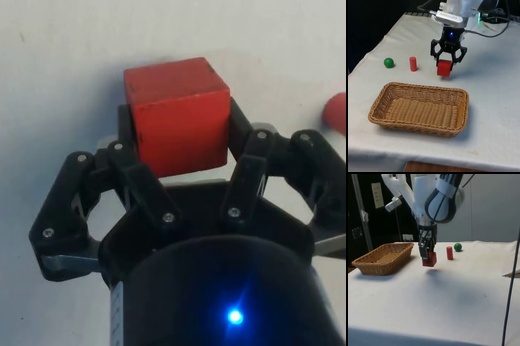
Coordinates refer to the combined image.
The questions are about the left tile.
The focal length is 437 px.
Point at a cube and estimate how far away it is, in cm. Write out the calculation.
Position in the image: (178, 115)
Opposite edges: (134, 125), (230, 109)
Size in pixels = sqrt((230 - 134)**2 + (125 - 109)**2) = 97 px
True size ~ 4.6 cm
Distance = focal length * true size / size in pixels = 437 * 4.6 / 97 = 20.7 cm
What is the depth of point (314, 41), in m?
0.299
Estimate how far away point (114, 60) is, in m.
0.279
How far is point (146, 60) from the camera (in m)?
0.283
